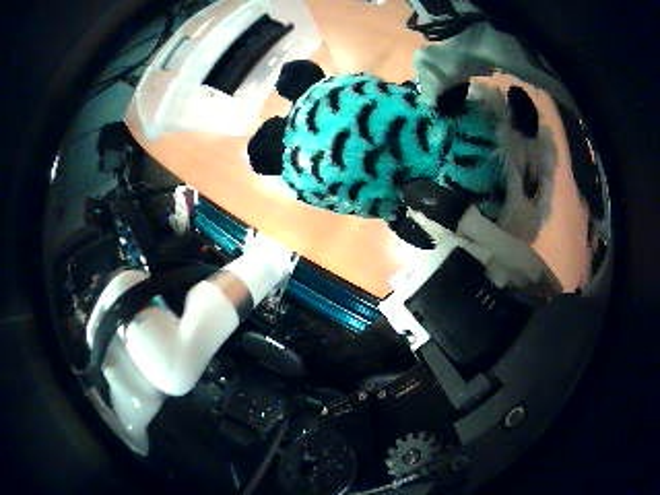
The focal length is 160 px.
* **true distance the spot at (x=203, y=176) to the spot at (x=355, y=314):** 20.2 inches
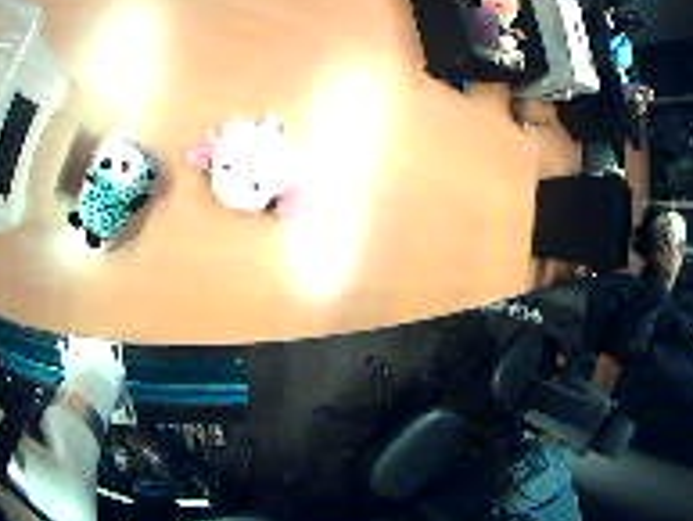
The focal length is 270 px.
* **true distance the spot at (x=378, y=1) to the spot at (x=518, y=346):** 63.9 inches
